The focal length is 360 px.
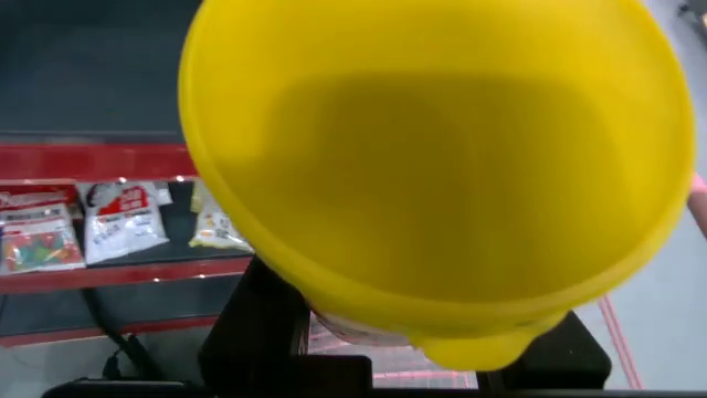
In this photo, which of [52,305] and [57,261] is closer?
[57,261]

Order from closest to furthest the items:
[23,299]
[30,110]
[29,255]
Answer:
[30,110]
[29,255]
[23,299]

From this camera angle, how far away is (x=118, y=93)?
13.23 inches

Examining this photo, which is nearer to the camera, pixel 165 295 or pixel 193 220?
pixel 193 220

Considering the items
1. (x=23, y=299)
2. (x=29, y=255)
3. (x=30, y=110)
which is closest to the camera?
(x=30, y=110)

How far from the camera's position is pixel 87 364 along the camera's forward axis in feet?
3.299

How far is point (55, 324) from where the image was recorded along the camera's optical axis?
3.099 feet

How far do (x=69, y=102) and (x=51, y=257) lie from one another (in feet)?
1.496

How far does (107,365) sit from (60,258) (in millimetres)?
518

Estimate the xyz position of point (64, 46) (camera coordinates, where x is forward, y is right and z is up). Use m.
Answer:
(0.347, -0.279, 0.148)

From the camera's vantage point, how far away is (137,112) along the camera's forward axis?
13.03 inches

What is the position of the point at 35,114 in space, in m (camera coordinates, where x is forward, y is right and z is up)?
(0.310, -0.274, 0.074)

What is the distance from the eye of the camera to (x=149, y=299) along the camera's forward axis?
1.000m

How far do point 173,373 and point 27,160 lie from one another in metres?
0.950

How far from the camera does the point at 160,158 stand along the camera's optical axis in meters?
0.338

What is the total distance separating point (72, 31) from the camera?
358 millimetres

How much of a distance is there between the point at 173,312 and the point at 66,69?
829mm

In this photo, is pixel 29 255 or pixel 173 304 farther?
pixel 173 304

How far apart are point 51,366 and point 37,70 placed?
103.1 centimetres

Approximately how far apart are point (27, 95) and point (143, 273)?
0.443m

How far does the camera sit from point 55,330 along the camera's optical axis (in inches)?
37.07

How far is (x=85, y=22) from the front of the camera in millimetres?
366

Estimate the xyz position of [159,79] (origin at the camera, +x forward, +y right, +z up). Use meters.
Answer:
(0.354, -0.190, 0.119)
